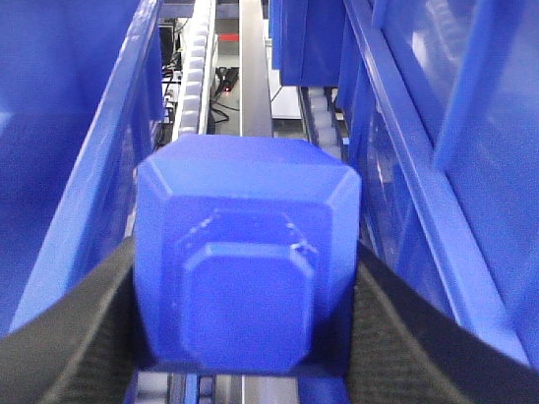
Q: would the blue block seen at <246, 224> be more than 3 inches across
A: no
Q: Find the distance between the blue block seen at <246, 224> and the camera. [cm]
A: 8.9
